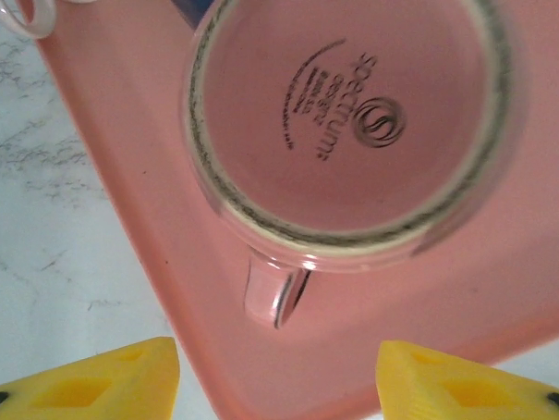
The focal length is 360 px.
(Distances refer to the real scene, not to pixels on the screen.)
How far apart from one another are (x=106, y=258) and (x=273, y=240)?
0.583 feet

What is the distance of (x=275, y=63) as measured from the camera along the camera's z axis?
0.294 feet

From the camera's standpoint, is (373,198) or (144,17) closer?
(373,198)

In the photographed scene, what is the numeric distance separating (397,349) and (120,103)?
0.21 m

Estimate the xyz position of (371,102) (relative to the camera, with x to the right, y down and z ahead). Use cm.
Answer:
(2.2, -2.5, 8.6)

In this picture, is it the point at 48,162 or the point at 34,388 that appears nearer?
the point at 34,388

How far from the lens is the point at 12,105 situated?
0.788 feet

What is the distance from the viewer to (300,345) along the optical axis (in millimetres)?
202

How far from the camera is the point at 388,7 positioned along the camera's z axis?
0.280ft

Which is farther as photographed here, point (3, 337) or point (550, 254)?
point (3, 337)

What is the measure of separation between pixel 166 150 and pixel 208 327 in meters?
0.11

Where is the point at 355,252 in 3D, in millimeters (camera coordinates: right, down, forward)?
(17, 10, 84)

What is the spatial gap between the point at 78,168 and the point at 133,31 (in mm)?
92

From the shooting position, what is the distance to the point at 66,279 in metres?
0.23

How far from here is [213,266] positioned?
0.694ft

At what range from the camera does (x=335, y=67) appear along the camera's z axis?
0.09 metres

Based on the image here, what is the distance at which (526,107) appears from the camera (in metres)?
0.18

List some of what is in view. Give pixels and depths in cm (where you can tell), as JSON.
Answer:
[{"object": "handle", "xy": [274, 293]}, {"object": "upside-down pink mug", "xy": [350, 122], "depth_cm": 8.7}]
